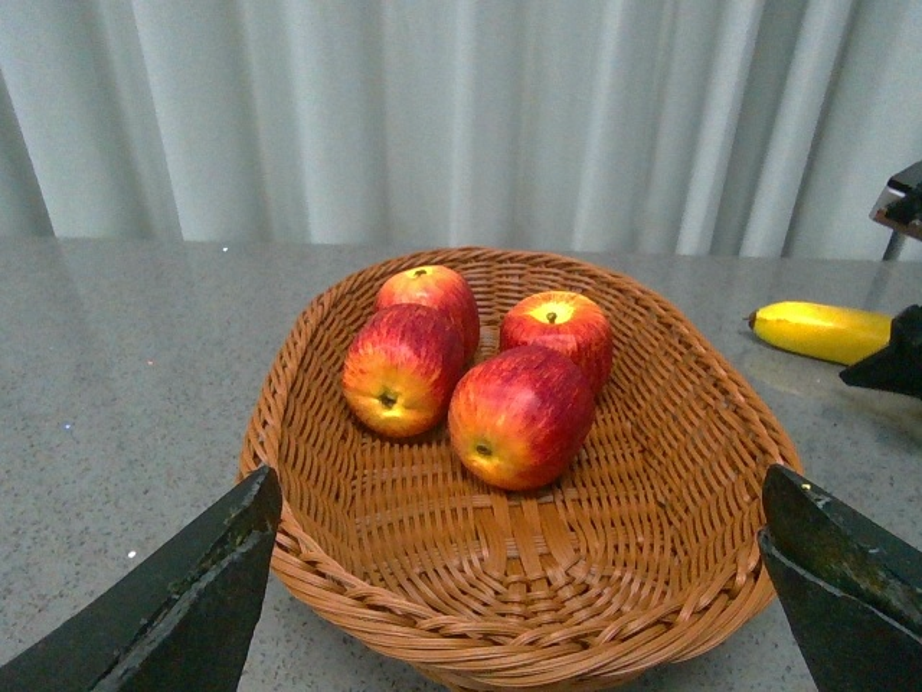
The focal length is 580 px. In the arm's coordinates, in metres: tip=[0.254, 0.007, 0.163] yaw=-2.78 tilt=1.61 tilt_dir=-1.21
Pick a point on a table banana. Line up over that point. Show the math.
Table banana: pixel (820, 329)
Spot straight below the gripper: below the picture
Error right in the picture ≈ 0.271 m
Error up in the picture ≈ 0.312 m
Picture right, in the arm's axes = (cos(yaw), sin(yaw)) = (cos(-2.78), sin(-2.78)) = (-0.935, -0.354)
Picture up, in the arm's axes = (-sin(yaw), cos(yaw)) = (0.354, -0.935)
Move = error right × picture right + error up × picture up = 0.271 × (-0.935, -0.354) + 0.312 × (0.354, -0.935) = (-0.143, -0.388) m
New position = tip + move = (0.254, 0.007) + (-0.143, -0.388) = (0.111, -0.381) m
Length of the move = √((-0.143)² + (-0.388)²) = 0.414 m
Already lined up (within 0.02 m)? 0.414 ≥ 0.02, so no
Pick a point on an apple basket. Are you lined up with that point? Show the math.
Apple basket: pixel (504, 578)
Spot straight below the gripper: below the picture
Error right in the picture ≈ 0.015 m
Error up in the picture ≈ 0.095 m
Picture right, in the arm's axes = (cos(yaw), sin(yaw)) = (cos(-2.78), sin(-2.78)) = (-0.935, -0.354)
Picture up, in the arm's axes = (-sin(yaw), cos(yaw)) = (0.354, -0.935)
Move = error right × picture right + error up × picture up = 0.015 × (-0.935, -0.354) + 0.095 × (0.354, -0.935) = (0.020, -0.094) m
New position = tip + move = (0.254, 0.007) + (0.020, -0.094) = (0.274, -0.087) m
Length of the move = √(0.020² + (-0.094)²) = 0.096 m
Lined up (within 0.02 m)? 0.096 ≥ 0.02, so no
